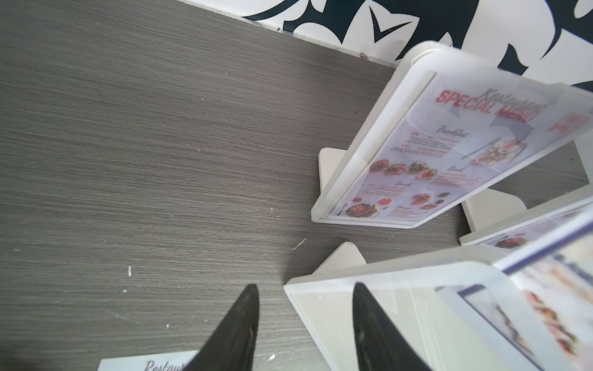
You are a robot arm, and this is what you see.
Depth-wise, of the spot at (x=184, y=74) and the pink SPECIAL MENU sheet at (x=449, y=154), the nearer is the pink SPECIAL MENU sheet at (x=449, y=154).
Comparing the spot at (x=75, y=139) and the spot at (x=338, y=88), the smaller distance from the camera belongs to the spot at (x=75, y=139).
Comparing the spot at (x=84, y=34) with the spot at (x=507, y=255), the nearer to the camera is the spot at (x=507, y=255).
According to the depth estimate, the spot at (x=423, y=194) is 9.2 in from the camera.
